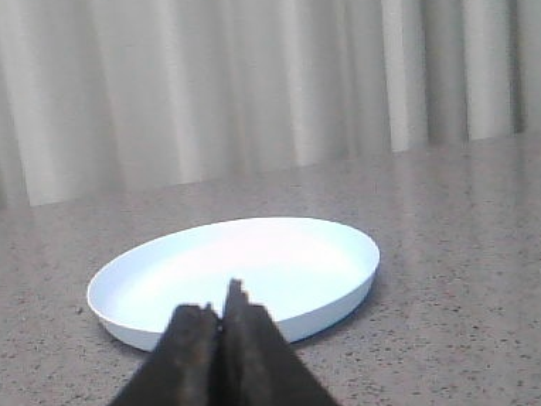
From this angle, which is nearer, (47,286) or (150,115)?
(47,286)

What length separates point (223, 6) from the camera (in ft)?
2.446

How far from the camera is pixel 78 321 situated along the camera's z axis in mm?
439

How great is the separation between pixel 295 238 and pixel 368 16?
34.7 cm

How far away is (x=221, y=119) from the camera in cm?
77.0

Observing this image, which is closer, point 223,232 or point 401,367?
point 401,367

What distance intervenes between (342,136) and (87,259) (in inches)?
13.69

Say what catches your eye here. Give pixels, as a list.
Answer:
- plate (238, 272)

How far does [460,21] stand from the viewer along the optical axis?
77.2cm

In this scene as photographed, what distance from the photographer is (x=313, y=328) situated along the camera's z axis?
0.374 meters

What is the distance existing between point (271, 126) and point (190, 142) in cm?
9.4

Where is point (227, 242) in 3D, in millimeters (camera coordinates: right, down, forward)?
(-33, 30, 523)

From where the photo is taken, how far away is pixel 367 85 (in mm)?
779

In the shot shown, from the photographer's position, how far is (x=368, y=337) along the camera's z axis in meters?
0.373

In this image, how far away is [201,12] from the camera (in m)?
0.733

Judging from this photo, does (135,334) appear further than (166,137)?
No

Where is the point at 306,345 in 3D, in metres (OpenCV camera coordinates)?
(0.019, 0.076, 0.372)

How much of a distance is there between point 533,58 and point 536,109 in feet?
0.188
